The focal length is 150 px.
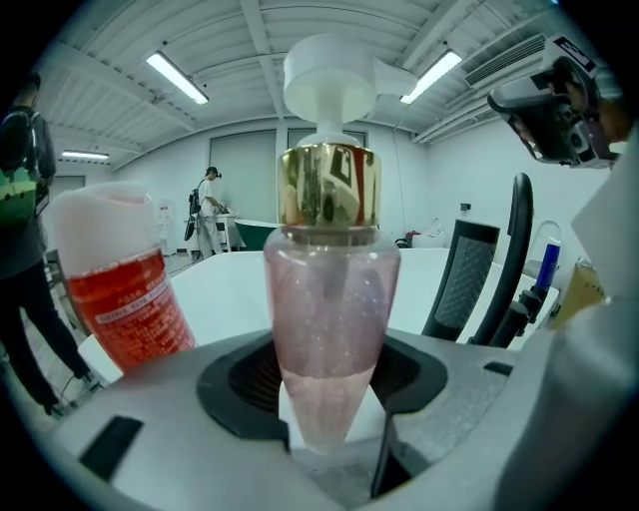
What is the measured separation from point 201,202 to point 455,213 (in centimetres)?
486.7

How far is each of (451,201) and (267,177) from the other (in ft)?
13.102

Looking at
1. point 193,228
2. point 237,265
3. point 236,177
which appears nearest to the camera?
point 237,265

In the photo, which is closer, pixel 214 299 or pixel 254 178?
pixel 214 299

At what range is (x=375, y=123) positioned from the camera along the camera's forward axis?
255.7 cm

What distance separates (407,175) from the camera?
304.4 centimetres

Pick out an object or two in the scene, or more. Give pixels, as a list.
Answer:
- clear pinkish pump bottle (328, 328)
- red bottle (122, 290)

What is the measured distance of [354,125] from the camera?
268.3 centimetres

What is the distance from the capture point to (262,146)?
8.959ft

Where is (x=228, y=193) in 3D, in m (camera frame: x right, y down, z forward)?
(-2.071, -1.366, 2.910)

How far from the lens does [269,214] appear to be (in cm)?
315.1

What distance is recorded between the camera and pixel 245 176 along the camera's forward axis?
2869 millimetres

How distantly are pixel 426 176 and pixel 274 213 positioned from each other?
3.804m

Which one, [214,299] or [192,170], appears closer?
[214,299]

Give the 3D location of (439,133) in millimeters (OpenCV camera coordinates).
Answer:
(2485, -2554, 2155)

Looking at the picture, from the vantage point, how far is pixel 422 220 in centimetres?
332.5

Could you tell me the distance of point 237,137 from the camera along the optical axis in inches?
102.26

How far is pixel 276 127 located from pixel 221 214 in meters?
2.155
